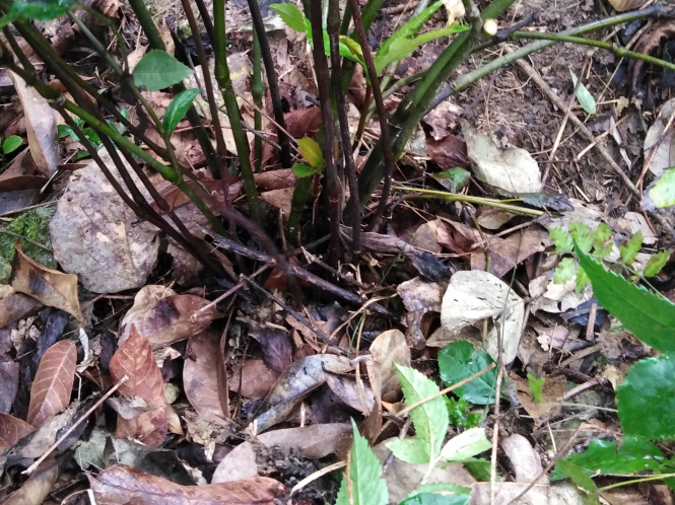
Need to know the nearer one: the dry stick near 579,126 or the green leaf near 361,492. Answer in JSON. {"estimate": "green leaf"}
